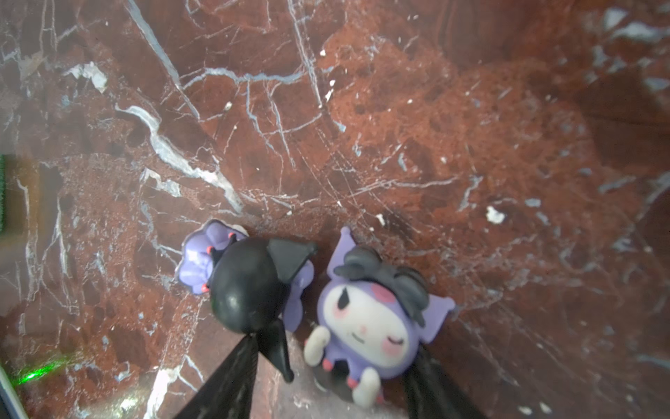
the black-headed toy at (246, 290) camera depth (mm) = 89
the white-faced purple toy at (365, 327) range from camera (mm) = 73
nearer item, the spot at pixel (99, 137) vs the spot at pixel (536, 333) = spot at pixel (536, 333)
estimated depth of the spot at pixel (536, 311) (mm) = 84
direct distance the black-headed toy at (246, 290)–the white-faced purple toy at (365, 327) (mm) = 45
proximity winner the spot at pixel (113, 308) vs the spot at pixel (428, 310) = spot at pixel (428, 310)
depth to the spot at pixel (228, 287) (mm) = 89
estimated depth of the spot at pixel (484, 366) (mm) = 88
